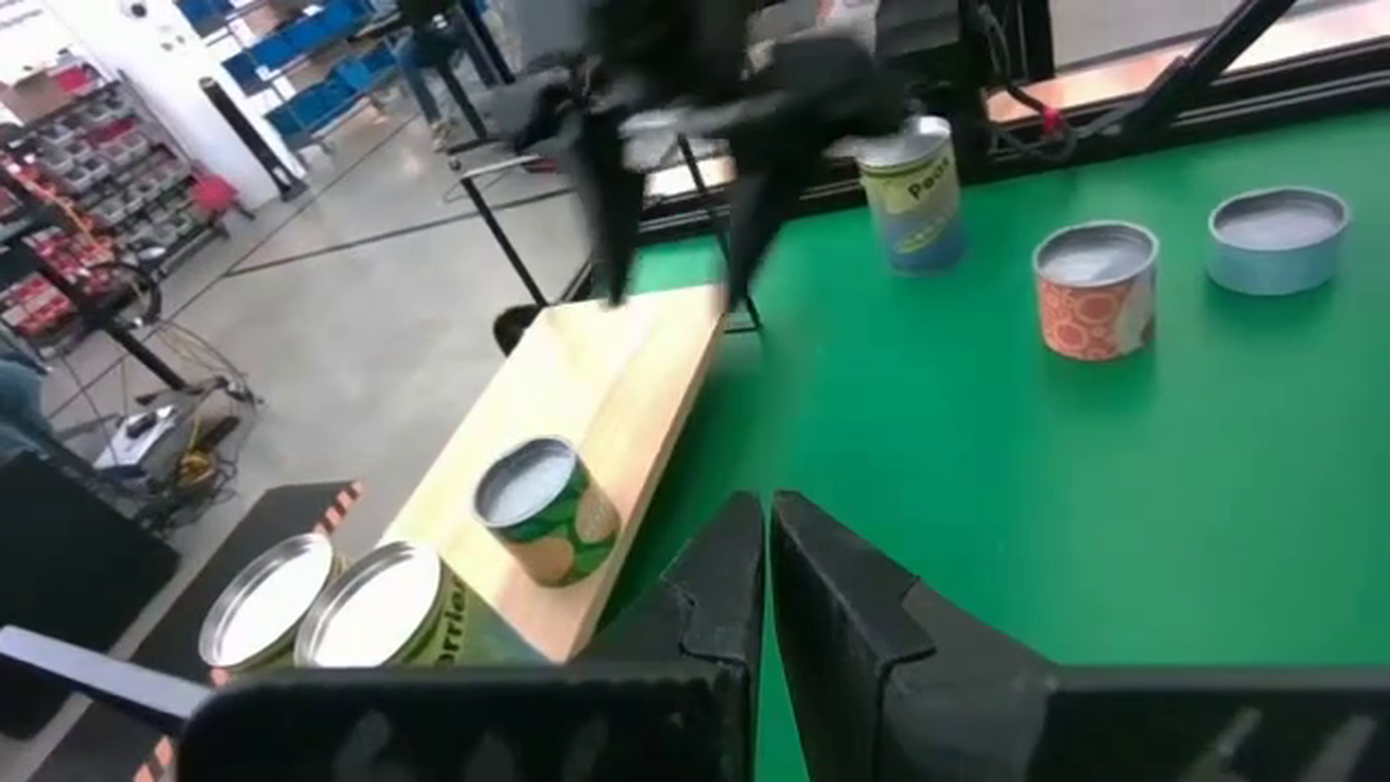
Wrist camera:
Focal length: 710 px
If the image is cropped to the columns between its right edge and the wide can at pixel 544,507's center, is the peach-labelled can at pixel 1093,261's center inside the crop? yes
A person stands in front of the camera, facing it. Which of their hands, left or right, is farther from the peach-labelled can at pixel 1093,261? right
